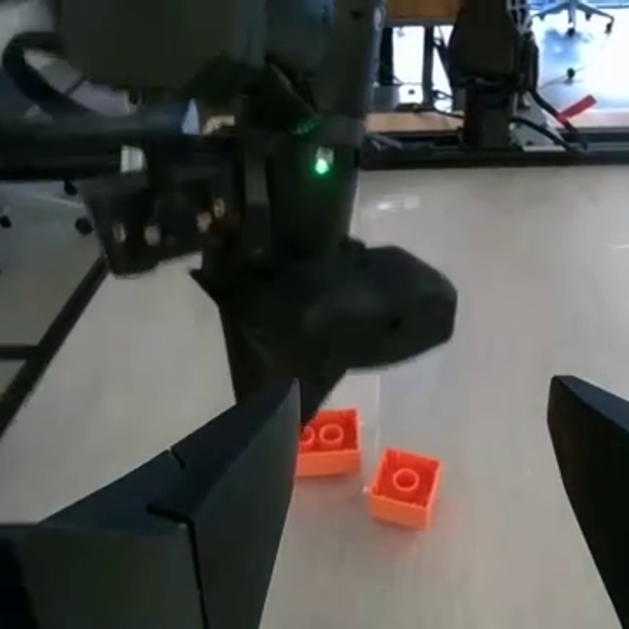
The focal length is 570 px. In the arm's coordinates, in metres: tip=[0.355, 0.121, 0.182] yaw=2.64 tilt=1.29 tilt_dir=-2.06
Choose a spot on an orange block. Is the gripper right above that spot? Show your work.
Orange block: pixel (406, 481)
Where the gripper would land: below the picture
Gap right in the picture ≈ -0.007 m
Gap up in the picture ≈ 0.109 m
Picture right, in the arm's axes = (cos(yaw), sin(yaw)) = (cos(2.64), sin(2.64)) = (-0.877, 0.481)
Picture up, in the arm's axes = (-sin(yaw), cos(yaw)) = (-0.481, -0.877)
Move = gap right * picture right + gap up * picture up = -0.007 * (-0.877, 0.481) + 0.109 * (-0.481, -0.877) = (-0.046, -0.099) m
New position = tip + move = (0.355, 0.121) + (-0.046, -0.099) = (0.309, 0.022) m
Length of the move = sqrt((-0.046)^2 + (-0.099)^2) = 0.109 m
Lined up (within 0.02 m)? 0.109 >= 0.02, so no
